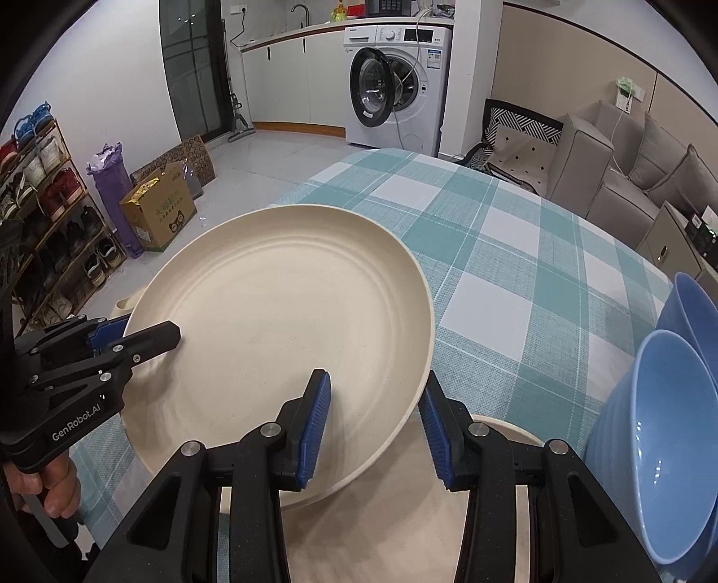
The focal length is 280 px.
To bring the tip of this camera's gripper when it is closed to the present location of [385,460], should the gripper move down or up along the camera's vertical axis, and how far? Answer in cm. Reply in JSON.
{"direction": "down", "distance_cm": 5.3}

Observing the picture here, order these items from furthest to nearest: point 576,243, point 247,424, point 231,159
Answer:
point 231,159
point 576,243
point 247,424

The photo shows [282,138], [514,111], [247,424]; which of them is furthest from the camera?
[282,138]

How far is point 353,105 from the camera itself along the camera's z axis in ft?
4.143

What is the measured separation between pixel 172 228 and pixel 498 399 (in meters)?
1.408

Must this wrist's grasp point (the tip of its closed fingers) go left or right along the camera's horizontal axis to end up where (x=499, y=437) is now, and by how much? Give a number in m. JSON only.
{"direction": "right", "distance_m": 0.037}

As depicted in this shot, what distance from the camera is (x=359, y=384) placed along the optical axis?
0.132 meters

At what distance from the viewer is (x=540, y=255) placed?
28.1 centimetres

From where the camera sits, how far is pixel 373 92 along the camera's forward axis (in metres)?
1.163

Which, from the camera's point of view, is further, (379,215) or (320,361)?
(379,215)

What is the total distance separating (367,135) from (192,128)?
5.067 feet

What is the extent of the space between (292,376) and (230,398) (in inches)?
1.50

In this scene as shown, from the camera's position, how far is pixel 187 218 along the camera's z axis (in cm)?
108.6

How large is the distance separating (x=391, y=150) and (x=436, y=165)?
0.098 meters

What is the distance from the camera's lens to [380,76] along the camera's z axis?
105.5 centimetres

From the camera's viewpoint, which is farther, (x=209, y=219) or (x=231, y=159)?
(x=231, y=159)

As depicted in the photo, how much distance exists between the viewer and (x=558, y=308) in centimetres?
23.4

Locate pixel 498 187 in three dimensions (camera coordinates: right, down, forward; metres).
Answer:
(0.203, -0.199, 0.377)

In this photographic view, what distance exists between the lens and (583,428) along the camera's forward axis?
0.161 metres

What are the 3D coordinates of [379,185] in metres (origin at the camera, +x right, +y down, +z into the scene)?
(0.011, -0.176, 0.358)

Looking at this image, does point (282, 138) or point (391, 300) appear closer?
point (391, 300)

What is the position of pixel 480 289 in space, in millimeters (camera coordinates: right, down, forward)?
(102, -20, 246)

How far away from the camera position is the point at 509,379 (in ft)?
0.630

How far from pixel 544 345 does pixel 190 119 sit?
8.635 ft

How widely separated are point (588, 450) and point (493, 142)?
6.555 ft

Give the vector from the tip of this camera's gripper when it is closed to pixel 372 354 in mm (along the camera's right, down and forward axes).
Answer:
(-1, -14, 10)

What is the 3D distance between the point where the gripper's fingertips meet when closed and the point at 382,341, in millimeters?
24
